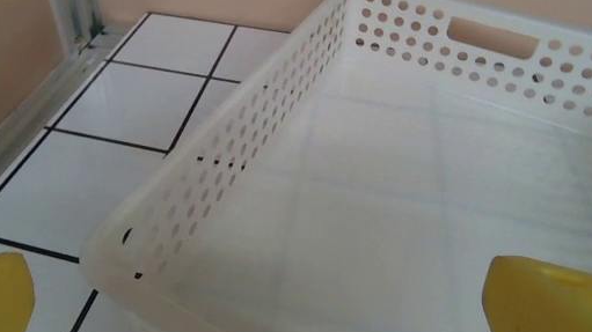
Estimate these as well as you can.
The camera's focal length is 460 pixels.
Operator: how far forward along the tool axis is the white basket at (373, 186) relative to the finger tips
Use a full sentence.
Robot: Along where the gripper points, the separation between its tips and the white basket at (373, 186) is 19.5 cm.
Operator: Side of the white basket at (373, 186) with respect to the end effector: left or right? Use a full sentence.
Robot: The white basket at (373, 186) is positioned to the gripper's right.
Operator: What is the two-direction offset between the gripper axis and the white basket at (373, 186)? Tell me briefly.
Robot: You'd move 8.3 cm to the right and 11.7 cm down.
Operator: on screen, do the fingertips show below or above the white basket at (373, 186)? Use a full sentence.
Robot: In the shot, the fingertips are below the white basket at (373, 186).
